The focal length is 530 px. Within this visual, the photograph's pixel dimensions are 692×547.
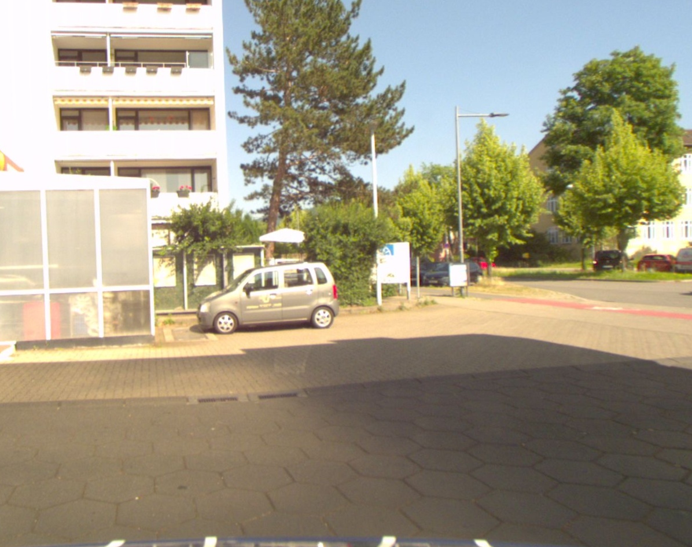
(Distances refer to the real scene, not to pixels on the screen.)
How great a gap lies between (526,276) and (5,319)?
111 feet

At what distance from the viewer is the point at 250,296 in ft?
40.3

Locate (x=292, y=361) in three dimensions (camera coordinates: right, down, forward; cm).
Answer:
(-102, 154, 925)

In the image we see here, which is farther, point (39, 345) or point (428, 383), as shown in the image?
point (39, 345)

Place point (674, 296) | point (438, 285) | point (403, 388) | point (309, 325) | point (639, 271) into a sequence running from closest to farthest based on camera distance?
1. point (403, 388)
2. point (309, 325)
3. point (674, 296)
4. point (438, 285)
5. point (639, 271)

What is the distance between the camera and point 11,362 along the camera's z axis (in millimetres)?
8500

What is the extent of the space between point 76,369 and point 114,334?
5.91 feet

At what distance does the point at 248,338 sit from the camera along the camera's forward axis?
41.0 feet

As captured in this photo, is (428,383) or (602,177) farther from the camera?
(602,177)

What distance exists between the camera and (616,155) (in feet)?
106

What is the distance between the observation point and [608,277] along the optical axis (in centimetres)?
3292

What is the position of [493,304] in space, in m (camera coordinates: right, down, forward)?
(4.71, 1.09, 20.27)

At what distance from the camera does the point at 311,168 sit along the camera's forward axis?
27.8 meters

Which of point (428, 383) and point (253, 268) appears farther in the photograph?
point (253, 268)

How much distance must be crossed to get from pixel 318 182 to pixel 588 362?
69.5 ft

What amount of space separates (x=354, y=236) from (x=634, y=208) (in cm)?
2142

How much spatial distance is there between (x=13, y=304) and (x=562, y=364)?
952 cm

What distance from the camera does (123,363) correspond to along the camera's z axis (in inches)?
344

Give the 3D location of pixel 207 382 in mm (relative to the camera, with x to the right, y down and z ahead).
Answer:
(-2102, 1623, 7580)

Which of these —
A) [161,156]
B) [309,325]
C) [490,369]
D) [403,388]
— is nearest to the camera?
[403,388]

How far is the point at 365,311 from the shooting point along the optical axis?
1615 cm

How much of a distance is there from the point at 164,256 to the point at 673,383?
36.2 ft

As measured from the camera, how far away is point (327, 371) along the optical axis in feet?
27.8
